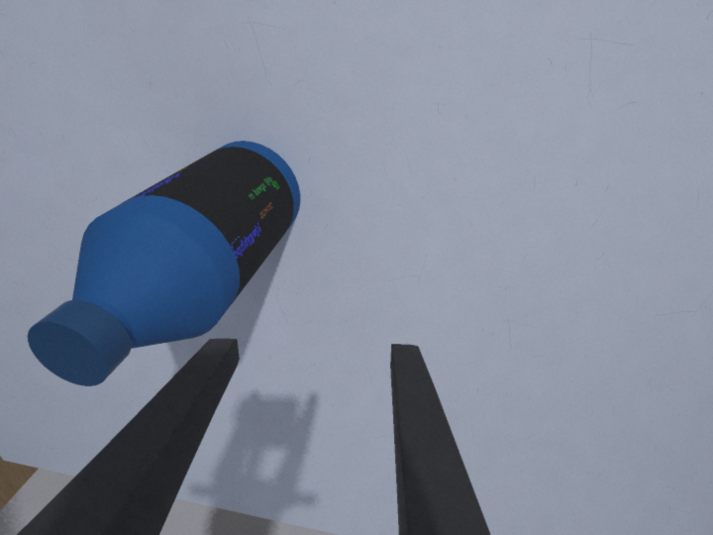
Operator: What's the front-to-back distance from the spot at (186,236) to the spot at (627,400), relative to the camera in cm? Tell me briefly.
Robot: Around 14.5 cm deeper.
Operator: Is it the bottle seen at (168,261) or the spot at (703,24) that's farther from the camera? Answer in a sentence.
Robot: The spot at (703,24) lies farther out.
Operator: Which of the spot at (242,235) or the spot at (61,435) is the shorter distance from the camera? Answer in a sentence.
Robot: The spot at (242,235) is nearer.
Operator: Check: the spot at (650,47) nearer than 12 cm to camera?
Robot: No
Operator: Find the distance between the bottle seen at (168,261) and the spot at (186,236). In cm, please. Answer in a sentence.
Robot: It comes to 1.3 cm.
